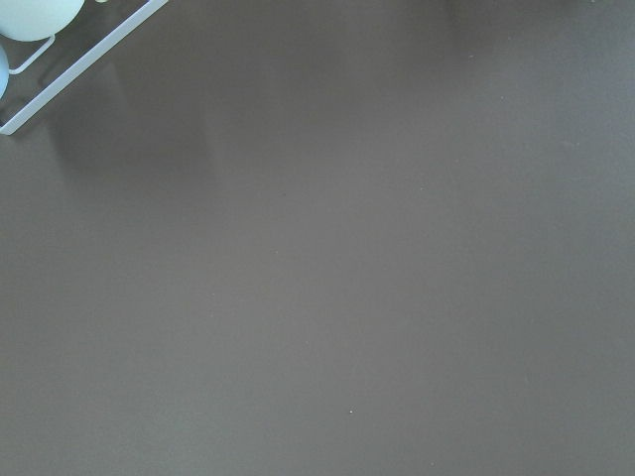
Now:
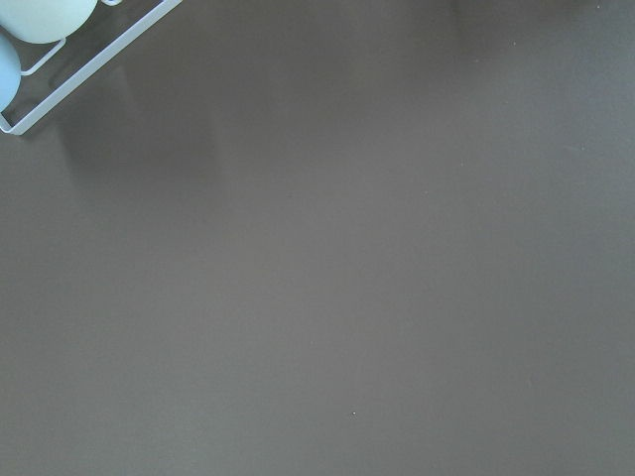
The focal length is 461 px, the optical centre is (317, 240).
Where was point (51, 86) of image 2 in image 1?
[40, 85]
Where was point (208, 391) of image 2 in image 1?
[205, 391]
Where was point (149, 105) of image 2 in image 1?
[140, 103]
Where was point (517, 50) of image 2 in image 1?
[511, 44]
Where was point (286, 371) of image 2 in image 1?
[282, 370]
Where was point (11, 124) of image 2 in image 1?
[1, 123]
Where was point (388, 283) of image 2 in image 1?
[384, 280]
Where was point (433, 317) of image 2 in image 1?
[429, 314]
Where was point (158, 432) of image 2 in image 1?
[154, 434]
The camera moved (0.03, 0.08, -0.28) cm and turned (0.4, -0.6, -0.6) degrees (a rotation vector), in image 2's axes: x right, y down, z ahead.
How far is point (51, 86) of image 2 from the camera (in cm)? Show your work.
Match in image 1: (40, 85)
Lens distortion: small
With the camera's turn undone = (40, 85) rotated by (-0.4, 0.6, 0.6) degrees = (49, 87)
Disparity in x = 49 - 51 = -2 px, too small to triangulate
Estimated depth ≈ 36.2 cm
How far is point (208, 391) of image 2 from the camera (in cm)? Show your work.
Match in image 1: (205, 391)
Lens distortion: small
With the camera's turn undone = (205, 391) rotated by (-0.4, 0.6, 0.6) degrees = (208, 393)
Disparity in y = 393 - 391 = 2 px, too small to triangulate
Estimated depth ≈ 37.9 cm
